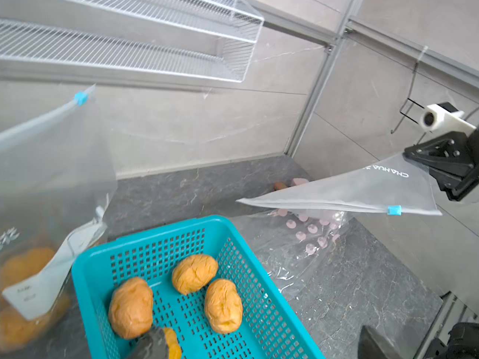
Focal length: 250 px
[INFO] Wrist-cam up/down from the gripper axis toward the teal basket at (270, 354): Down.
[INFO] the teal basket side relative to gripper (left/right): Right.
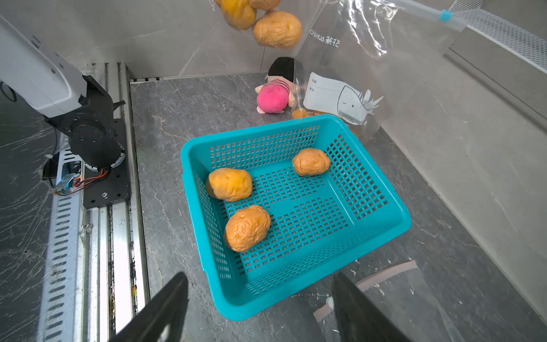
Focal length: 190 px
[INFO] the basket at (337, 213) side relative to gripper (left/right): Right.
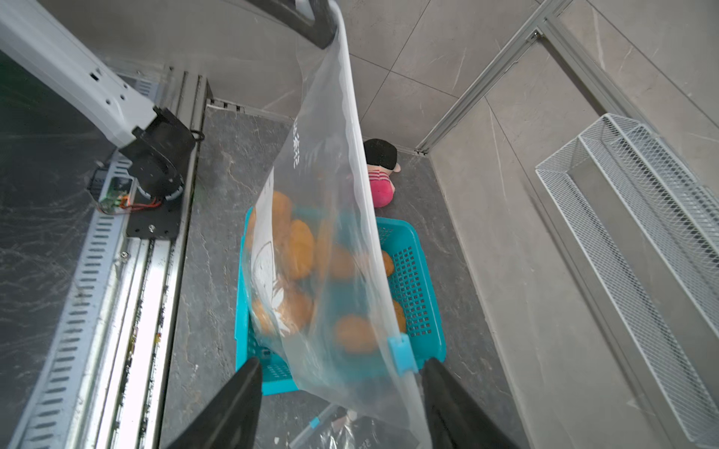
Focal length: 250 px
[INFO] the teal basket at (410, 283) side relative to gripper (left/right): Right.
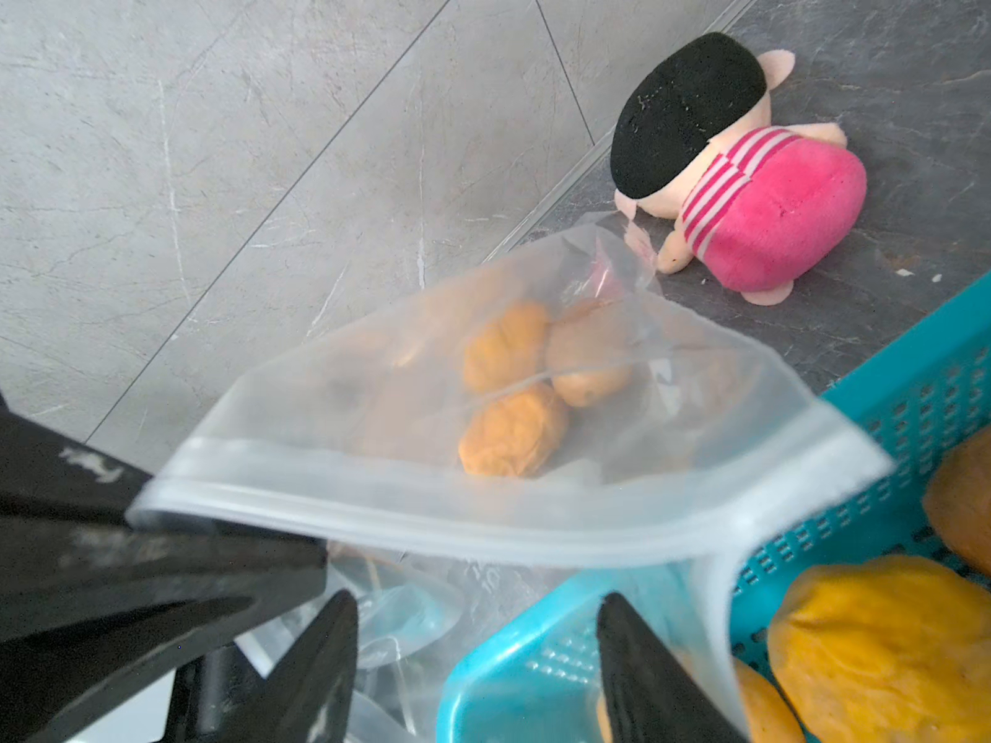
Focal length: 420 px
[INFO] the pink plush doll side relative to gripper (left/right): Right.
